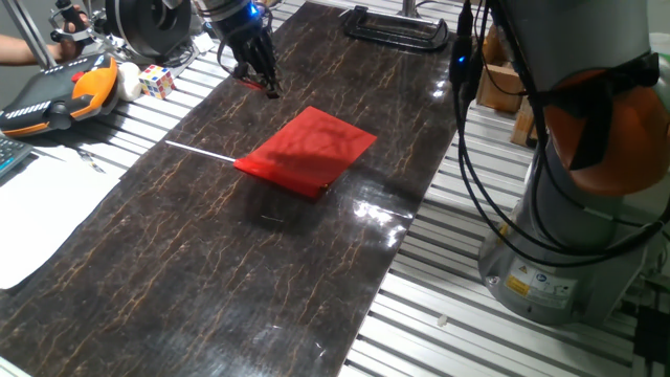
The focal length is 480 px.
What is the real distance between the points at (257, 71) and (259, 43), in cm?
4.4
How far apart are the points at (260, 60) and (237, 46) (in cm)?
4.9
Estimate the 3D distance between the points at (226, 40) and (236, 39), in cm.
1.6
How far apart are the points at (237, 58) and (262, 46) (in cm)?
5.2
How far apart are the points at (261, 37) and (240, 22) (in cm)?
6.6
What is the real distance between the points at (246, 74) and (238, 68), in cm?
1.7
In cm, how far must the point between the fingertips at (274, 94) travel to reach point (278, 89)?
1.2
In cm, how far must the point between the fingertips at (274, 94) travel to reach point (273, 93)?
1.7
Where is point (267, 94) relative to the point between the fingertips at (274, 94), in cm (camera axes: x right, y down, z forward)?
-1.0, 0.4, -1.8
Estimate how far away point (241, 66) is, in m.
0.734
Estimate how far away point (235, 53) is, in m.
0.736
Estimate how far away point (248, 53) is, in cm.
74.1
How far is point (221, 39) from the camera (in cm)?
72.1
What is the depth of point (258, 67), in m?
0.775
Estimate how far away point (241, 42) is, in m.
0.717
